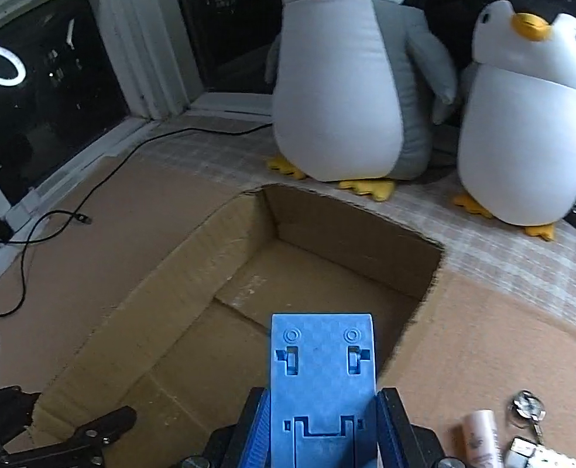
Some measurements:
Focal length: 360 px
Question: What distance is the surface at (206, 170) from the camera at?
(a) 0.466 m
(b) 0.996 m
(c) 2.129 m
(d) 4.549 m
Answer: (a) 0.466 m

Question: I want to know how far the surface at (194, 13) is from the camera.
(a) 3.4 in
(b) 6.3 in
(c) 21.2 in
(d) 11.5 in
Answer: (c) 21.2 in

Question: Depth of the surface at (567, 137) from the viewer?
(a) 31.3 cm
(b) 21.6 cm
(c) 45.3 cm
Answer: (b) 21.6 cm

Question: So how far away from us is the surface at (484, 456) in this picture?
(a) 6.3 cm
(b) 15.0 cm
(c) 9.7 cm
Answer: (b) 15.0 cm

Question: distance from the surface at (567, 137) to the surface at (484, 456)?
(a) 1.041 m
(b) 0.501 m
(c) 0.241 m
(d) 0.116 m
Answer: (c) 0.241 m

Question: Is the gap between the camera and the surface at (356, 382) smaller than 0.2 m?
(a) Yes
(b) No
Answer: (a) Yes

